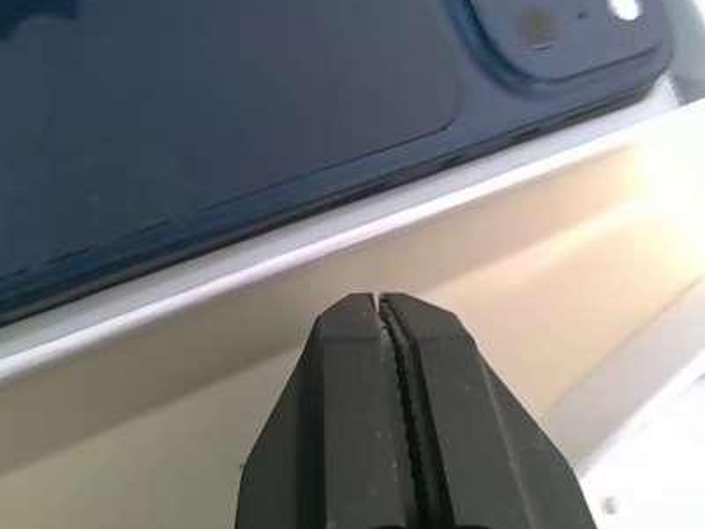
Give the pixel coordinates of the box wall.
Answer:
(200,305)

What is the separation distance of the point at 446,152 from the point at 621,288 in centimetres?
5.9

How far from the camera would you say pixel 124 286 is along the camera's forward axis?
89 millimetres

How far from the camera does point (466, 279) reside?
12.8cm

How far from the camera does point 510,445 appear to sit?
0.068 meters

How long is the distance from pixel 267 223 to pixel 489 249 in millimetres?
53

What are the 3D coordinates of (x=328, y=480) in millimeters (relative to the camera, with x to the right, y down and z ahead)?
(-2, 19, 61)

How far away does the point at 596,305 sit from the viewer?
142mm

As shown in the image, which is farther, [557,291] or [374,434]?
[557,291]

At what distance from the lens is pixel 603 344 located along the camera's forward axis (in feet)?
0.460

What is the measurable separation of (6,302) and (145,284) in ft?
0.057

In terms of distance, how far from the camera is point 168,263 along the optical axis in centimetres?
9.0

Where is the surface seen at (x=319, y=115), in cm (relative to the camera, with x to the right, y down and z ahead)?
(-0.5, -2.2, 10.0)

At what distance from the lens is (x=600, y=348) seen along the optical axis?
140 mm

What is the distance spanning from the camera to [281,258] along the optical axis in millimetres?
99

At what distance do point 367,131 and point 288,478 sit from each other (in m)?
0.056

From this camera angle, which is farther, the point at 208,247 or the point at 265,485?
the point at 208,247
